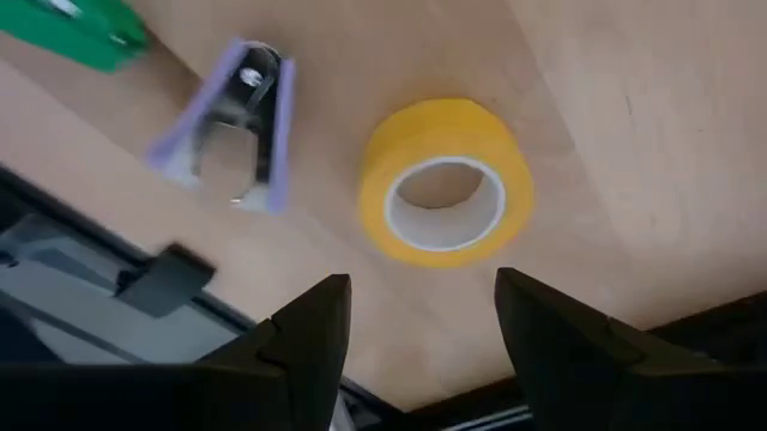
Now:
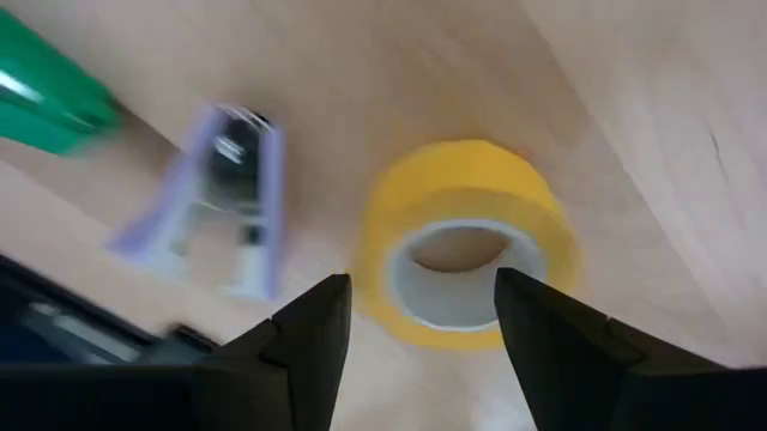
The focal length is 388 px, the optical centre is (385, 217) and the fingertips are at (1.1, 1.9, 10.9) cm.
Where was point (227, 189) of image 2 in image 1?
[244, 113]
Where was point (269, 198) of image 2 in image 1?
[281, 123]
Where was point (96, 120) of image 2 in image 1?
[130, 39]
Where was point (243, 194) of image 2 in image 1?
[260, 118]
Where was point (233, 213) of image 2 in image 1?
[248, 134]
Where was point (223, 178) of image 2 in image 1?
[241, 104]
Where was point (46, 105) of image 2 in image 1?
[84, 21]
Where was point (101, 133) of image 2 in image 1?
[133, 53]
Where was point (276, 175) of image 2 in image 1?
[288, 104]
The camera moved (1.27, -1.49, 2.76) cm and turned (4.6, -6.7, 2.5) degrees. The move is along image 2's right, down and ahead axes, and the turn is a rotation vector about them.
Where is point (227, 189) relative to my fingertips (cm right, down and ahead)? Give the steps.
In image 1: (244, 113)
Lens distortion: small
Corrected for the turn = (244, 113) rotated by (-4.6, 6.7, -2.5) degrees = (292, 154)
Disparity in x = 292 - 227 = 65 px
Pixels from centre = 292 - 385 = -93 px
Depth = (focal length * move right - pixels from centre * move ahead) / disparity = (388 * 1.27 - (-93) * 2.76) / 65 = (492.76 - (-256.68)) / 65 = 749.44 / 65 = 11.5 cm
Right of the camera = (x - centre x) * depth / focal length = (227 - 385) * 11.5 / 388 = -4.7 cm
Down from the camera = (y - centre y) * depth / focal length = (189 - 217) * 11.5 / 388 = -0.8 cm
From the fingertips = (right, down, depth) - fingertips = (-4.7, -0.8, 11.5) - (1.1, 1.9, 10.9) = (-5.8, -2.7, 0.6) cm
Would the fingertips close on that exact spot? no
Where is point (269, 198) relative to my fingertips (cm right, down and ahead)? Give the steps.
In image 1: (281, 123)
Lens distortion: small
Corrected for the turn = (281, 123) rotated by (-4.6, 6.7, -2.5) degrees = (326, 161)
Disparity in x = 326 - 269 = 57 px
Pixels from centre = 326 - 385 = -59 px
Depth = (focal length * move right - pixels from centre * move ahead) / disparity = (388 * 1.27 - (-59) * 2.76) / 57 = (492.76 - (-162.84)) / 57 = 655.6 / 57 = 11.5 cm
Right of the camera = (x - centre x) * depth / focal length = (269 - 385) * 11.5 / 388 = -3.4 cm
Down from the camera = (y - centre y) * depth / focal length = (198 - 217) * 11.5 / 388 = -0.6 cm
From the fingertips = (right, down, depth) - fingertips = (-3.4, -0.6, 11.5) - (1.1, 1.9, 10.9) = (-4.5, -2.5, 0.6) cm
Would the fingertips close on that exact spot? no
